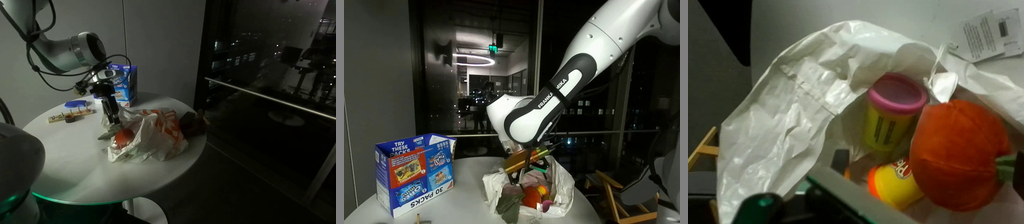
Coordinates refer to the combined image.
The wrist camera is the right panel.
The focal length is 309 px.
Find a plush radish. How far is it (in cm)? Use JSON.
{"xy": [958, 153], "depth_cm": 20.4}
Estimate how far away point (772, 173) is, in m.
0.224
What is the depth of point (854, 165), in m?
0.312
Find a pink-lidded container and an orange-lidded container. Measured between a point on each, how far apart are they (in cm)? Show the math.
Pink-lidded container: pixel (885, 127), depth ≈ 25.6 cm
Orange-lidded container: pixel (899, 185), depth ≈ 26.9 cm
Offset in the image plane ≈ 5.1 cm
Depth offset = 26.9 − 25.6 = 1.3 cm
Total distance = √(offset in the image plane² + depth offset²) = √(5.1² + 1.3²) = 5.3 cm
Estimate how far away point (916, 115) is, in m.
0.257
